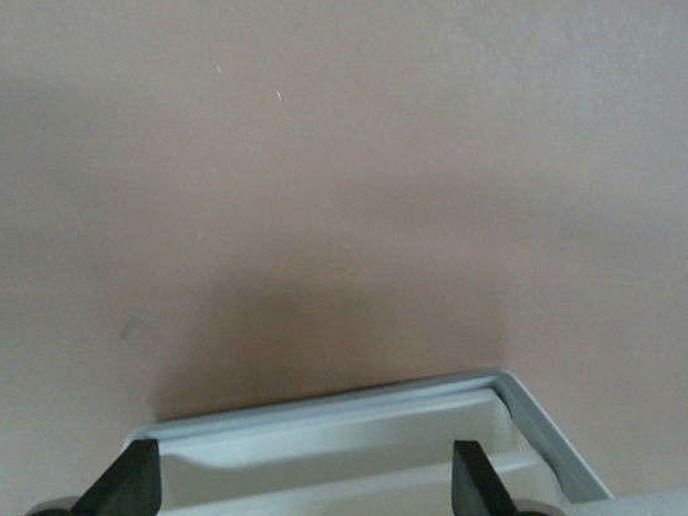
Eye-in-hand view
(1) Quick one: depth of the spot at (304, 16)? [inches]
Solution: about 10.9 inches
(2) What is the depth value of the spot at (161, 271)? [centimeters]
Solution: about 32.0 centimeters
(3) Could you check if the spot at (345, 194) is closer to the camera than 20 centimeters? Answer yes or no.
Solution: no
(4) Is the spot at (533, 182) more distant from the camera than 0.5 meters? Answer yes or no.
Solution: no
